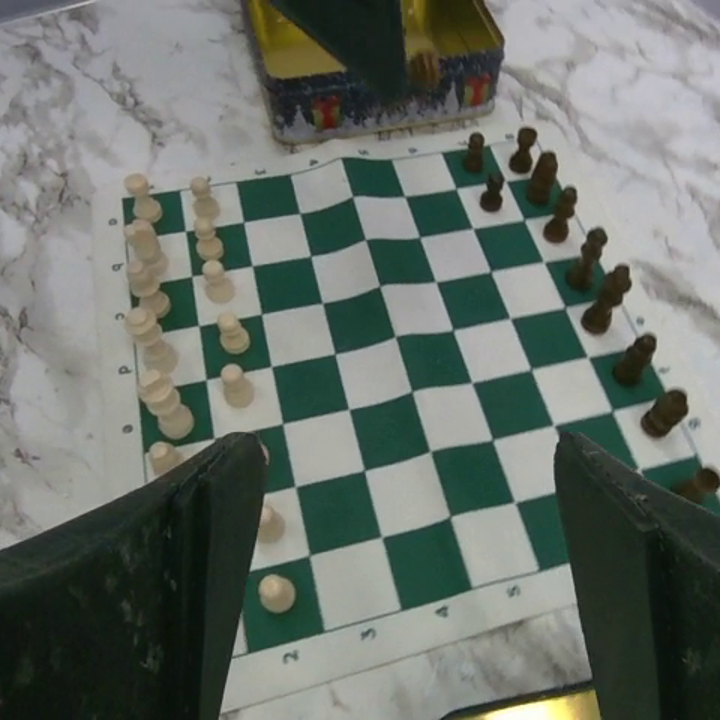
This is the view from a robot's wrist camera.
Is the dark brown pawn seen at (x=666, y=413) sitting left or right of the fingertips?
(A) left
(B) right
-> B
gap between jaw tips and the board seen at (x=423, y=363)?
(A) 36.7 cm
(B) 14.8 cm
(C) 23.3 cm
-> C
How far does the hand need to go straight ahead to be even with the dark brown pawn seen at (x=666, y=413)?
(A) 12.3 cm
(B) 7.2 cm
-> A
